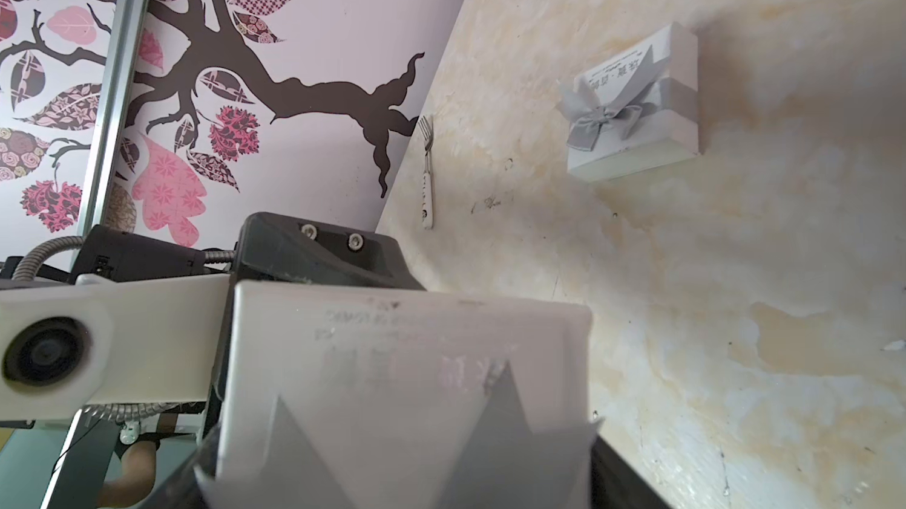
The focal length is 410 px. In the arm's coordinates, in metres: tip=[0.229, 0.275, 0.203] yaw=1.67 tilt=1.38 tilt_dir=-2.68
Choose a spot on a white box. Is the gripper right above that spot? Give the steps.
White box: at (661, 141)
Where the gripper would land: (821, 507)
Error right in the picture ≈ 0.030 m (measured in the arm's xy plane; from this camera angle, the point appears left of the landing spot)
Error up in the picture ≈ 0.157 m
Picture right, in the arm's axes = (cos(yaw), sin(yaw)) = (cos(1.67), sin(1.67)) = (-0.099, 0.995)
Picture up, in the arm's axes = (-sin(yaw), cos(yaw)) = (-0.995, -0.099)
Move = error right × picture right + error up × picture up = 0.030 × (-0.099, 0.995) + 0.157 × (-0.995, -0.099) = (-0.159, 0.014) m
Target = tip + move = (0.229, 0.275) + (-0.159, 0.014) = (0.070, 0.289) m
Length of the move = √((-0.159)² + 0.014²) = 0.160 m
Lined up (within 0.02 m)? 0.160 ≥ 0.02, so no
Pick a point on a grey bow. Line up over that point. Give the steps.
Grey bow: at (581, 108)
Where the gripper would land: (821, 507)
Error right in the picture ≈ -0.001 m
Error up in the picture ≈ 0.217 m
Picture right, in the arm's axes = (cos(yaw), sin(yaw)) = (cos(1.67), sin(1.67)) = (-0.099, 0.995)
Picture up, in the arm's axes = (-sin(yaw), cos(yaw)) = (-0.995, -0.099)
Move = error right × picture right + error up × picture up = -0.001 × (-0.099, 0.995) + 0.217 × (-0.995, -0.099) = (-0.216, -0.022) m
Target = tip + move = (0.229, 0.275) + (-0.216, -0.022) = (0.013, 0.253) m
Length of the move = √((-0.216)² + (-0.022)²) = 0.217 m
Lined up already (within 0.02 m)? 0.217 ≥ 0.02, so no
